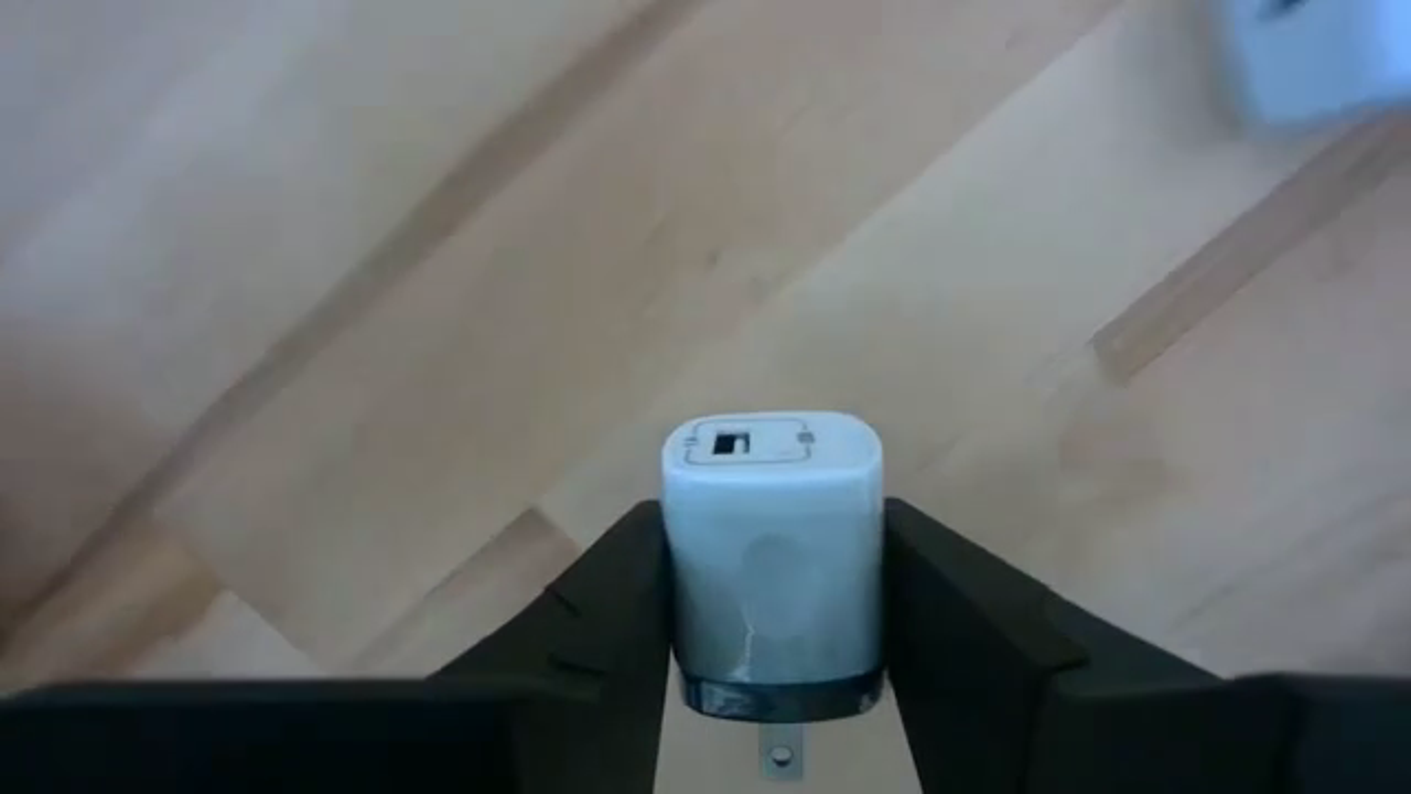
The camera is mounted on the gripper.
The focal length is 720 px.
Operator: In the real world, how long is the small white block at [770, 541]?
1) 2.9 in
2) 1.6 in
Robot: 2
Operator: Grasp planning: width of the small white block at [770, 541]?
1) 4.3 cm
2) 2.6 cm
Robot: 2
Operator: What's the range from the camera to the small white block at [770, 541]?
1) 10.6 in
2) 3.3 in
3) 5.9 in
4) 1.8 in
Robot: 2
